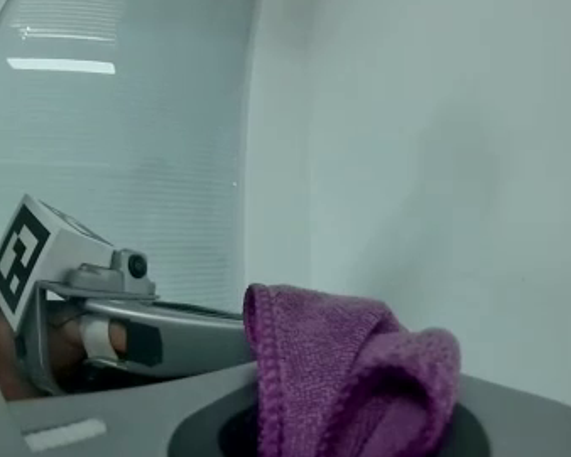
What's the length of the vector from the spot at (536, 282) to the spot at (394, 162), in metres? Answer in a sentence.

The segment joining the spot at (536, 282) and the spot at (394, 162) has a length of 0.531 m.

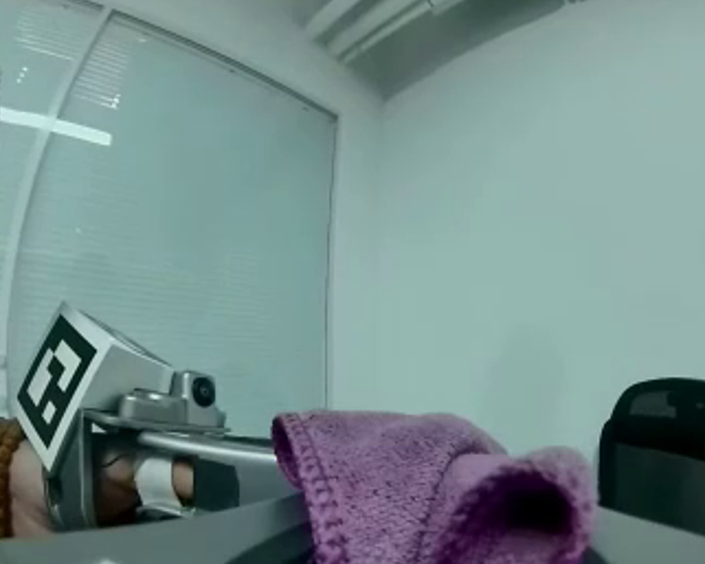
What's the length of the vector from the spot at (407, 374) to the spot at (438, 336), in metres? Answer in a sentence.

The segment joining the spot at (407, 374) and the spot at (438, 336) has a length of 0.268 m.

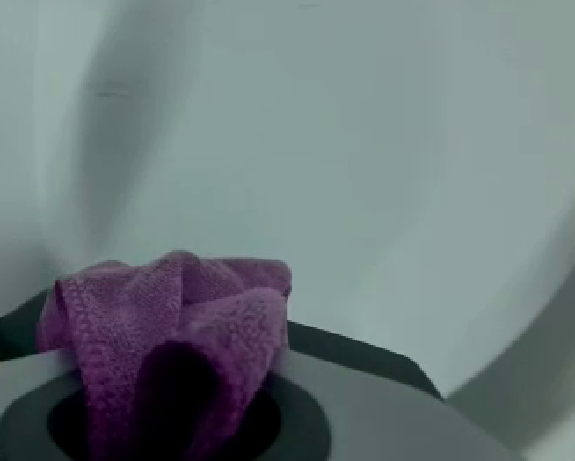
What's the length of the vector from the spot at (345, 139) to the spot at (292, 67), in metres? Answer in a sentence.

The segment joining the spot at (345, 139) and the spot at (292, 67) has a length of 0.122 m.

